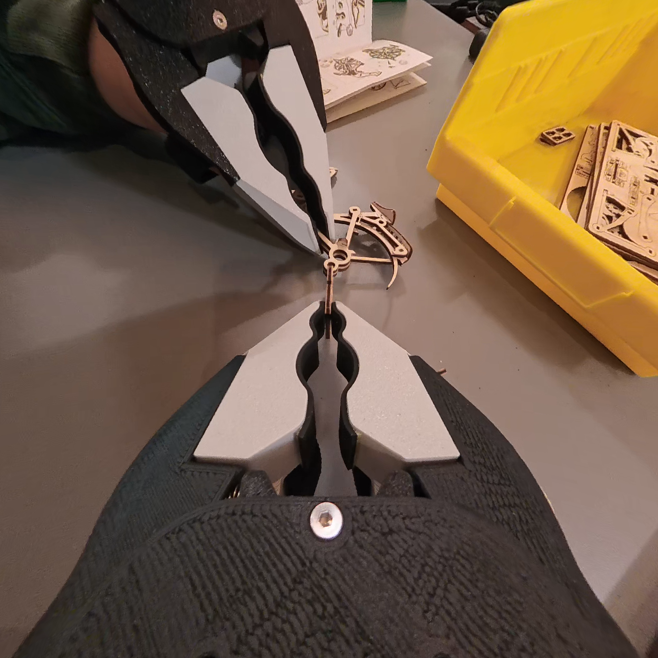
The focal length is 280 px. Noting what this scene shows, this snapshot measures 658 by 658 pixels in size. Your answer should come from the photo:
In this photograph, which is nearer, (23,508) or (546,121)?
(23,508)

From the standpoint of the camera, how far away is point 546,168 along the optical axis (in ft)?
0.82

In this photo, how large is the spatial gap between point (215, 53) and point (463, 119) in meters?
0.14

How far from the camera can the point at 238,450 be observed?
2.60 inches

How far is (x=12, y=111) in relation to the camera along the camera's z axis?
18.4 cm

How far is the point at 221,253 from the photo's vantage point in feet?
0.61

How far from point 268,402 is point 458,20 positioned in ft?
1.95

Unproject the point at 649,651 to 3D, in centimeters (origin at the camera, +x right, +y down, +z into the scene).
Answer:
(14.2, 14.3, 12.3)

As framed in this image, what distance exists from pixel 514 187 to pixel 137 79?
195 mm

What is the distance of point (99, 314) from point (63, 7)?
155 millimetres

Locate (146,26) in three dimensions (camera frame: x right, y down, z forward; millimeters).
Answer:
(-72, -120, 109)

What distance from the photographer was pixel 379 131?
25.5cm

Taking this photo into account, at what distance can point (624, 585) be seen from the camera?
0.13 meters

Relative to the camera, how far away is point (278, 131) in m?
0.15

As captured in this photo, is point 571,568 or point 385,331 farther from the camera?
point 385,331

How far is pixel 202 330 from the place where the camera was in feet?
0.54

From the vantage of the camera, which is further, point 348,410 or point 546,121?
point 546,121

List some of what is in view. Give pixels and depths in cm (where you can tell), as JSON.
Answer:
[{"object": "narrow link", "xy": [329, 292], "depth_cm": 15.0}, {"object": "small ring", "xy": [331, 264]}]
